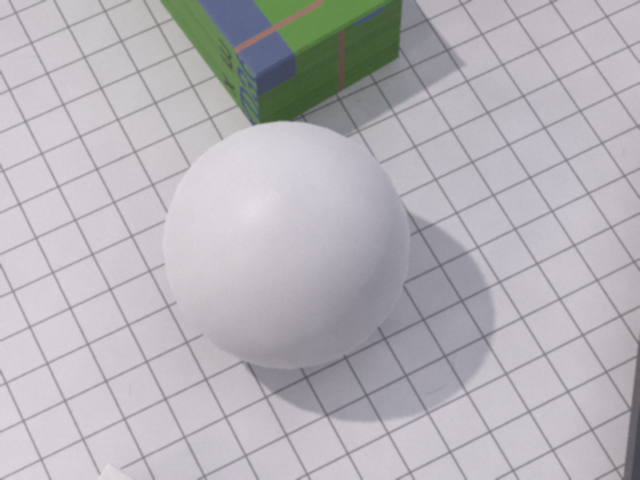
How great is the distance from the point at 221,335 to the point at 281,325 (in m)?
0.02

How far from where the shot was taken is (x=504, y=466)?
0.43 m

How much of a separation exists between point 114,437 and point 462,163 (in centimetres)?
13.2

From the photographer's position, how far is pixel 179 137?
0.47 meters

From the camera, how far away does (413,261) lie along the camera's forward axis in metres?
0.46

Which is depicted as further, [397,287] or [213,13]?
[213,13]

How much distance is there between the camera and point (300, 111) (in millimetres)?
475

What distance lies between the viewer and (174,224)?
0.41m

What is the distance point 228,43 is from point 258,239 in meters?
0.08

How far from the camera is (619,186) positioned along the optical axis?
466mm

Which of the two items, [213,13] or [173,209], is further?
[213,13]

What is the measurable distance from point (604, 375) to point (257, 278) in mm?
112

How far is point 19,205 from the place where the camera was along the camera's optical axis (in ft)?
1.52

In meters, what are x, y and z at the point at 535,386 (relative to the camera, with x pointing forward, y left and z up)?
(0.439, -0.061, -0.041)

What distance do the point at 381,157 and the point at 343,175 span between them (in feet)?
0.24

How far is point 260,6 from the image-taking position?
1.481 feet

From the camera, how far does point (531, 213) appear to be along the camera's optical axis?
0.46 meters

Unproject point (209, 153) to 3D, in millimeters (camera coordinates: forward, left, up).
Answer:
(411, 29, 23)

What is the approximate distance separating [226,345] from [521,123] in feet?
0.41

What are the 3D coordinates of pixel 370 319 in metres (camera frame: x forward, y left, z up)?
(0.406, -0.013, -0.021)

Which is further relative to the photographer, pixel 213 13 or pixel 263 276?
pixel 213 13
